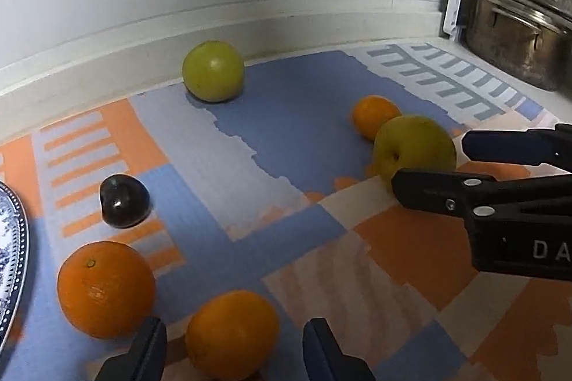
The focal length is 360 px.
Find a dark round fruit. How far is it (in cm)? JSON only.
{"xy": [123, 196], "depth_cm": 17.1}
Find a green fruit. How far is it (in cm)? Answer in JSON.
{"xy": [214, 68], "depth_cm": 24.3}
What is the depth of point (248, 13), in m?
0.315
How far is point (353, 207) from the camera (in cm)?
18.8
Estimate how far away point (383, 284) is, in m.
0.153
